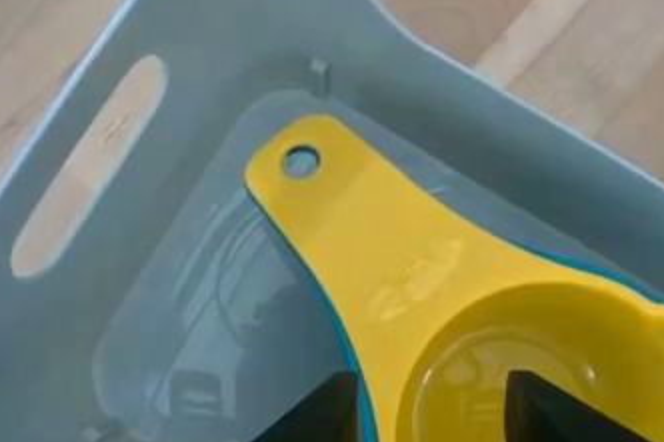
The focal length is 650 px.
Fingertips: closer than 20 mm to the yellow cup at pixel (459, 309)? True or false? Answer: False.
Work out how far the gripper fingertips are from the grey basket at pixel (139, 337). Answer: Approx. 119 mm.
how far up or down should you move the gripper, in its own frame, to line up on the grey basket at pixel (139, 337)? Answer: Down: 28 mm.
